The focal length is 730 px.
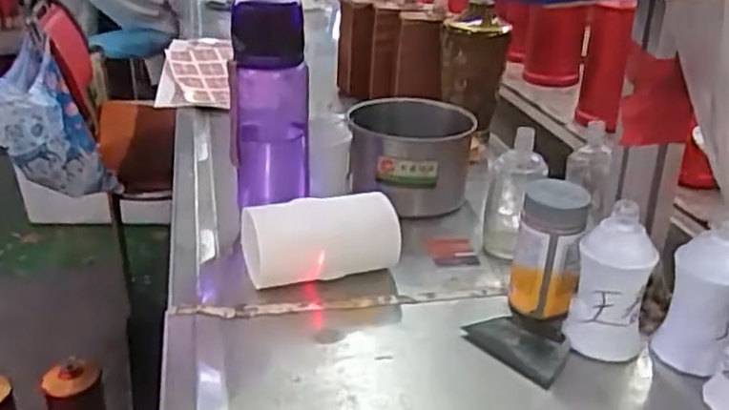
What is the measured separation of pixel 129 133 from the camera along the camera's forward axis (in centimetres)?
159.9

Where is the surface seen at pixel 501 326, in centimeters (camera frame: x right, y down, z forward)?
(11.1, 9.9, 59.2)

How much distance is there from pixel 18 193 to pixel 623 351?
2.27 metres

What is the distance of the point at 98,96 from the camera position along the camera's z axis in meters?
1.76

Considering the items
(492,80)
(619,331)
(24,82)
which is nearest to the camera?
(619,331)

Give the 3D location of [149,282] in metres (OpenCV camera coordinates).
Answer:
(-0.594, 0.215, 2.014)

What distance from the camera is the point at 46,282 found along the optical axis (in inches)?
78.99

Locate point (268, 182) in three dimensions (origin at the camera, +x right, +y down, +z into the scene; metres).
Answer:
(-0.097, -0.023, 0.736)

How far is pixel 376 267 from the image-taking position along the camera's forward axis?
661mm

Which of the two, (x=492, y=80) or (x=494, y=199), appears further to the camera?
(x=492, y=80)

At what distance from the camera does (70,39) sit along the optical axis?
1.69 meters

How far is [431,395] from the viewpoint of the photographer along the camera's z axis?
52.1 centimetres

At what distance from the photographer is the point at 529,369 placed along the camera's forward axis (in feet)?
1.79

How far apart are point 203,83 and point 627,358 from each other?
2.613 ft

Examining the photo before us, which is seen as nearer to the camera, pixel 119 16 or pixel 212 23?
pixel 212 23

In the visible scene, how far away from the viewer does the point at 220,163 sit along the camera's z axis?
3.683 ft

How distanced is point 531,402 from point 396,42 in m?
0.66

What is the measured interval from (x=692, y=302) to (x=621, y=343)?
0.06 m

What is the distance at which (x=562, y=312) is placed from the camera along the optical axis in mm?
611

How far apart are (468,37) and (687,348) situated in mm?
513

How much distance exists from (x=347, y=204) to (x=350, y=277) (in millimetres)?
67

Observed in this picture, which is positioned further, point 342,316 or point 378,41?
point 378,41

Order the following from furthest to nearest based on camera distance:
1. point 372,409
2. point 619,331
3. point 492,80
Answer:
point 492,80
point 619,331
point 372,409
